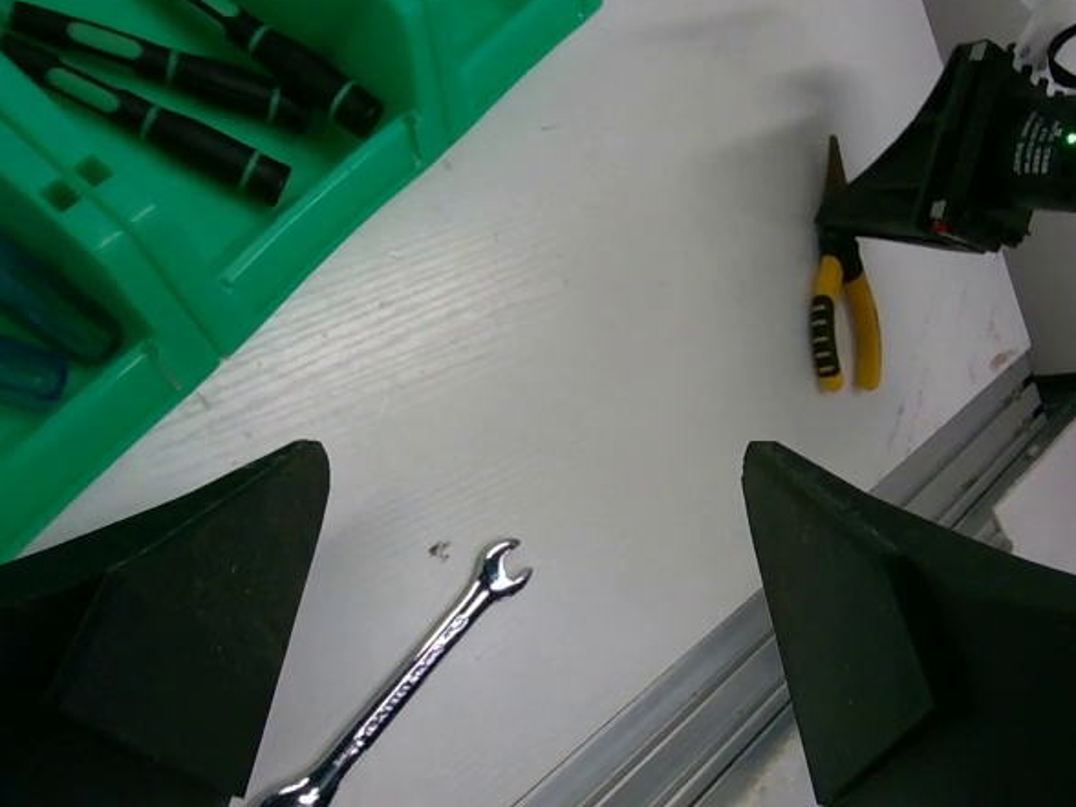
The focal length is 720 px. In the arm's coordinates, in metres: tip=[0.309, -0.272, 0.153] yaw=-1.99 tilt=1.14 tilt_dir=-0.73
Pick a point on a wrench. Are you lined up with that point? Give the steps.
Wrench: pixel (355, 742)
Spot straight below the gripper: (332, 475)
Offset right in the picture ~ 0.012 m
Offset up in the picture ~ -0.102 m
Picture right, in the arm's axes = (cos(yaw), sin(yaw)) = (cos(-1.99), sin(-1.99)) = (-0.407, -0.913)
Picture up, in the arm's axes = (-sin(yaw), cos(yaw)) = (0.913, -0.407)
Move = offset right * picture right + offset up * picture up = 0.012 * (-0.407, -0.913) + (-0.102) * (0.913, -0.407) = (-0.098, 0.031) m
Target = tip + move = (0.309, -0.272) + (-0.098, 0.031) = (0.211, -0.241) m
Length of the move = sqrt((-0.098)**2 + 0.031**2) = 0.103 m
Lined up (within 0.02 m)? 0.103 >= 0.02, so no
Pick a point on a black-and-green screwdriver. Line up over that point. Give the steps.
Black-and-green screwdriver: pixel (229, 85)
Spot straight below the gripper: (332, 475)
Offset right in the picture ~ -0.050 m
Offset up in the picture ~ 0.141 m
Picture right, in the arm's axes = (cos(yaw), sin(yaw)) = (cos(-1.99), sin(-1.99)) = (-0.407, -0.913)
Picture up, in the arm's axes = (-sin(yaw), cos(yaw)) = (0.913, -0.407)
Move = offset right * picture right + offset up * picture up = -0.050 * (-0.407, -0.913) + 0.141 * (0.913, -0.407) = (0.149, -0.012) m
Target = tip + move = (0.309, -0.272) + (0.149, -0.012) = (0.458, -0.284) m
Length of the move = sqrt(0.149**2 + (-0.012)**2) = 0.149 m
Lined up to begin with (within 0.02 m)? 0.149 >= 0.02, so no
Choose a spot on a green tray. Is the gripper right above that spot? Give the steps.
Green tray: pixel (436, 15)
Spot straight below the gripper: (332, 475)
Offset right in the picture ~ 0.006 m
Offset up in the picture ~ 0.153 m
Picture right, in the arm's axes = (cos(yaw), sin(yaw)) = (cos(-1.99), sin(-1.99)) = (-0.407, -0.913)
Picture up, in the arm's axes = (-sin(yaw), cos(yaw)) = (0.913, -0.407)
Move = offset right * picture right + offset up * picture up = 0.006 * (-0.407, -0.913) + 0.153 * (0.913, -0.407) = (0.137, -0.068) m
Target = tip + move = (0.309, -0.272) + (0.137, -0.068) = (0.446, -0.340) m
Length of the move = sqrt(0.137**2 + (-0.068)**2) = 0.153 m
Lined up (within 0.02 m)? 0.153 >= 0.02, so no
